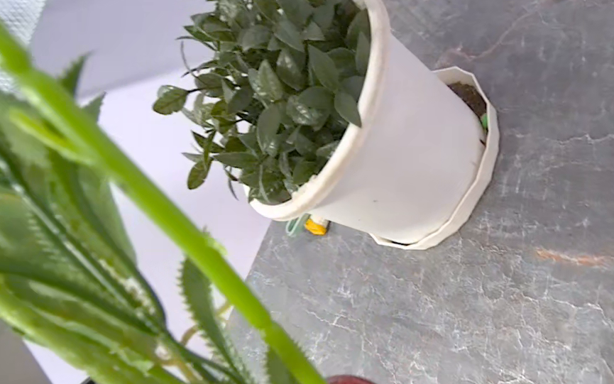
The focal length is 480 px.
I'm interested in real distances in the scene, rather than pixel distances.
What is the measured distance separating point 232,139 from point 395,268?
0.574 feet

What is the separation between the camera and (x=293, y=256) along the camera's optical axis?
0.598 meters

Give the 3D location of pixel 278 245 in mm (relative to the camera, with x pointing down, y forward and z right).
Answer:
(65, 635, -31)

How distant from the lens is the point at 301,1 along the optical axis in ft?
1.097

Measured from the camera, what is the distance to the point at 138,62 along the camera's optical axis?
25.48 inches

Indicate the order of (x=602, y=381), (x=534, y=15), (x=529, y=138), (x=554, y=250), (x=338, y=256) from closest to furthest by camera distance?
1. (x=602, y=381)
2. (x=554, y=250)
3. (x=529, y=138)
4. (x=534, y=15)
5. (x=338, y=256)

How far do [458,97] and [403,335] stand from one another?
0.194 meters

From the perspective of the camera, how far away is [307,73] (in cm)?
33.0

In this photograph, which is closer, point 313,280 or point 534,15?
point 534,15

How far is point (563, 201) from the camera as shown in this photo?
1.014 ft

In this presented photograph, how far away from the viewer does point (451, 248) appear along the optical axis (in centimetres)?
38.7

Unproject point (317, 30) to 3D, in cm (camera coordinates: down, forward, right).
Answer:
(-9.2, 32.3, 1.1)

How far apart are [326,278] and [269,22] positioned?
270mm

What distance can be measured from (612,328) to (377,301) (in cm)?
22.8

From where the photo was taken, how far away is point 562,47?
14.00 inches

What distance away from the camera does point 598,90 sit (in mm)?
315

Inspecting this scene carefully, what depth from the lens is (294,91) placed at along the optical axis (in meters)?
0.333

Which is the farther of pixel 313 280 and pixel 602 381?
pixel 313 280

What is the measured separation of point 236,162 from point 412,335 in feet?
0.618

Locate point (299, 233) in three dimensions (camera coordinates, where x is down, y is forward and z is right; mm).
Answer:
(48, 603, -5)

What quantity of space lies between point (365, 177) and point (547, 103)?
0.514 ft

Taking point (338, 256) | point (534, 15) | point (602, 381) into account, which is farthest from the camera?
point (338, 256)
